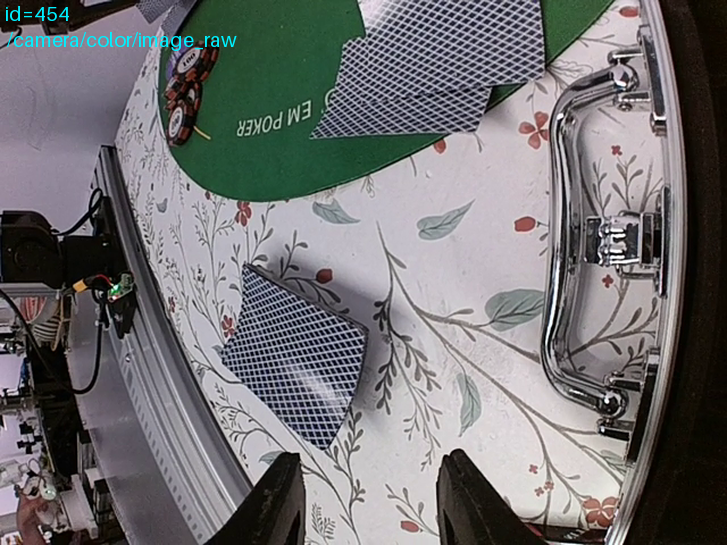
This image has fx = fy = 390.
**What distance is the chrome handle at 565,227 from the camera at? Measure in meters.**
0.114

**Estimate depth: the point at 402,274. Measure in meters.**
0.164

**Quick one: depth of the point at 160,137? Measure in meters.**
0.330

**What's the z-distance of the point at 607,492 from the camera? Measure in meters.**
0.108

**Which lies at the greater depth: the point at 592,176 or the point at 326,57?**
point at 326,57

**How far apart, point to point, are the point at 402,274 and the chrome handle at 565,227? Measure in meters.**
0.072

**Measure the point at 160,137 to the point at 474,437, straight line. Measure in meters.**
0.367

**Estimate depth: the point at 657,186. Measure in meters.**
0.102

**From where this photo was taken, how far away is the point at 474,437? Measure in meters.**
0.143

